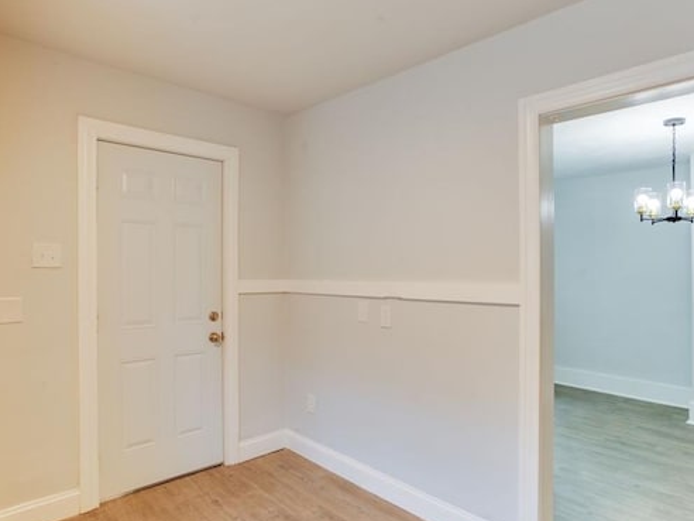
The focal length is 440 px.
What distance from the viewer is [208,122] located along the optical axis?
2995 millimetres

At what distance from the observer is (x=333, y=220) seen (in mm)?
3012

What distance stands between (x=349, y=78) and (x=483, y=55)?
2.71 feet

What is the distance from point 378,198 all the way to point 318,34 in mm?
950

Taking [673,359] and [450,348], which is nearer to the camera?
[450,348]

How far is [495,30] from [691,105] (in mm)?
1801

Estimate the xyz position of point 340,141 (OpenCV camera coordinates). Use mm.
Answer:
(-38, -788, 2970)

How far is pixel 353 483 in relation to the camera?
108 inches

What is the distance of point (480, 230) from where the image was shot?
218 centimetres

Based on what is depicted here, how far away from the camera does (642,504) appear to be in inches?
97.1

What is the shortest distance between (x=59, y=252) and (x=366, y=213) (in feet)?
5.64

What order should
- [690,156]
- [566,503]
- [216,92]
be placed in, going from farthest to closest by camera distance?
[690,156] → [216,92] → [566,503]

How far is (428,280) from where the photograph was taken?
7.91 ft

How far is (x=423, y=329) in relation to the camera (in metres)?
2.42

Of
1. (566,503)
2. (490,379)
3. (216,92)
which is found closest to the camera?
(490,379)

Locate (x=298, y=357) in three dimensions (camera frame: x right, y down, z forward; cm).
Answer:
(-36, 73, 326)

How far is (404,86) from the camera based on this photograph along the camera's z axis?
2565mm

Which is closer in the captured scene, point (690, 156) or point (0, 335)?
point (0, 335)

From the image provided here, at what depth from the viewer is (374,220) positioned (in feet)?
8.97

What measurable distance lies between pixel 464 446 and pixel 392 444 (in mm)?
508

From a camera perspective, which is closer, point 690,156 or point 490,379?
point 490,379

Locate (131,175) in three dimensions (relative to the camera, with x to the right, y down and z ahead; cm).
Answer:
(-128, -50, 268)

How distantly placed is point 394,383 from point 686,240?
3888 millimetres
